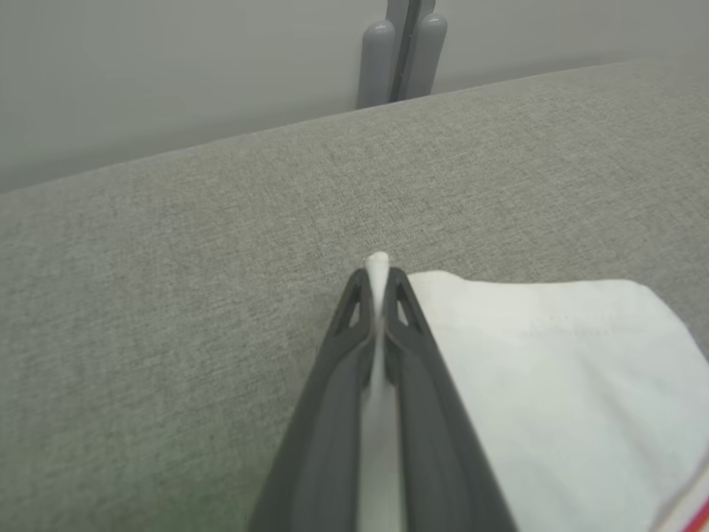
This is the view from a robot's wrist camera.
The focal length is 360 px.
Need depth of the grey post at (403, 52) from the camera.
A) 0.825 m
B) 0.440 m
B)
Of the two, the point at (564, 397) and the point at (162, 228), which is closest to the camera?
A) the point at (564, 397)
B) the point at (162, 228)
A)
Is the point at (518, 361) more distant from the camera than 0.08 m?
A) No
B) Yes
B)
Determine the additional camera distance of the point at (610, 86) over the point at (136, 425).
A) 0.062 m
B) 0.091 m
B)
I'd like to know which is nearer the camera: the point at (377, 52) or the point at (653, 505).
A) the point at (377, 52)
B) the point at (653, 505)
B)
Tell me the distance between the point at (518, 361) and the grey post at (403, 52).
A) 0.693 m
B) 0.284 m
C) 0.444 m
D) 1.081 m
C)
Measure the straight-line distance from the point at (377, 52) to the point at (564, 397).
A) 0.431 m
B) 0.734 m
A)
